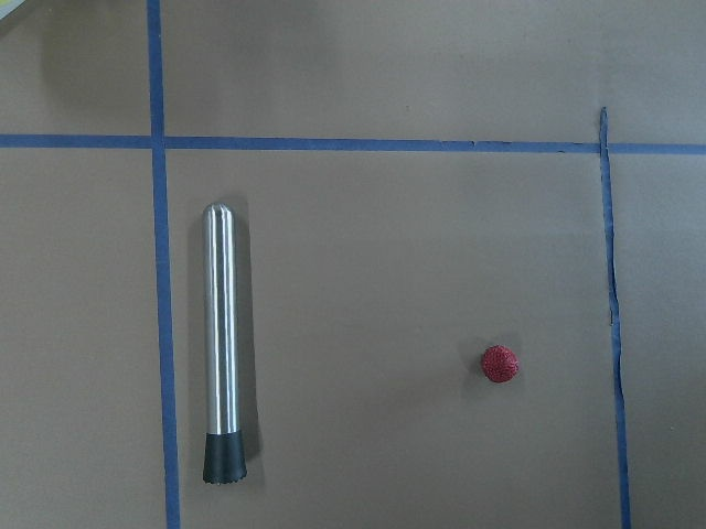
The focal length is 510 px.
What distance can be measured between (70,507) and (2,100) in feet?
0.99

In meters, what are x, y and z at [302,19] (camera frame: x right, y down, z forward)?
(-0.042, -0.207, 0.427)

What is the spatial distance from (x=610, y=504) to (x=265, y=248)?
0.40 meters

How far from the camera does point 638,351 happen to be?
489 mm

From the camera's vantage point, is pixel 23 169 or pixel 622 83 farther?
pixel 622 83

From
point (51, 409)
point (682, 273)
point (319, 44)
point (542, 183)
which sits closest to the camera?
point (51, 409)

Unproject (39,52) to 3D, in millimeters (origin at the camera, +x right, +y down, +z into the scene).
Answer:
(-234, -161, 380)

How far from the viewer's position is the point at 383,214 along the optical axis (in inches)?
17.20

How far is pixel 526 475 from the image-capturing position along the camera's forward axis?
0.46m

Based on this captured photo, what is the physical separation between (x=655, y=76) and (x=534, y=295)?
10.12 inches

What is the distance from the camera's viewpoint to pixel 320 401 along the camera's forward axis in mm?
419

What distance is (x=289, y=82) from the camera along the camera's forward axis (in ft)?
1.39

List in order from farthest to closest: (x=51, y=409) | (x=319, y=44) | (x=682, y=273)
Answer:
(x=682, y=273), (x=319, y=44), (x=51, y=409)

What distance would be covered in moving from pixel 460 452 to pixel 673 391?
227 mm

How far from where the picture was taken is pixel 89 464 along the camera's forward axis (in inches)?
14.89

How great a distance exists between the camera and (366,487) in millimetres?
425

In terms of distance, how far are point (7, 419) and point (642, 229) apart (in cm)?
56.3

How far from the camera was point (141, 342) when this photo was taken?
390 mm

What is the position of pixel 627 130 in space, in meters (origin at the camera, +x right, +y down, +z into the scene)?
(0.265, -0.133, 0.496)

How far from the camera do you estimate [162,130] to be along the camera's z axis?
399 millimetres

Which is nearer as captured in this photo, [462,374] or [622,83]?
[462,374]

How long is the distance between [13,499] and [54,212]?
21.0 cm

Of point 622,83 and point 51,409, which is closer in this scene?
point 51,409
